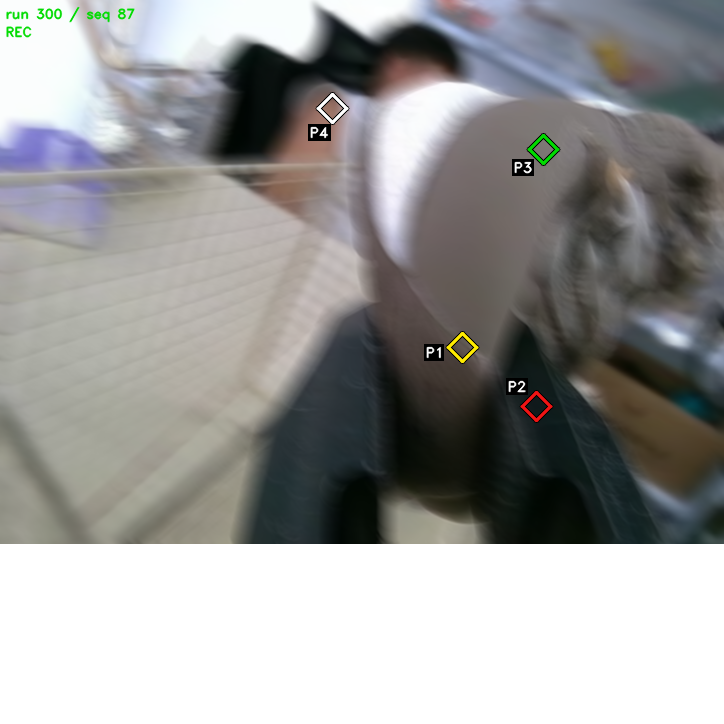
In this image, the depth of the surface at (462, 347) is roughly 7 cm.
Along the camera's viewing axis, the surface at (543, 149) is 8 cm out.
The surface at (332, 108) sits 106 cm from the camera.
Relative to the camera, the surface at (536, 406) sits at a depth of 6 cm.
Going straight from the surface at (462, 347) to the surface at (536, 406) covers 1 cm.
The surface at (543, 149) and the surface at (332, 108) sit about 103 cm from each other.
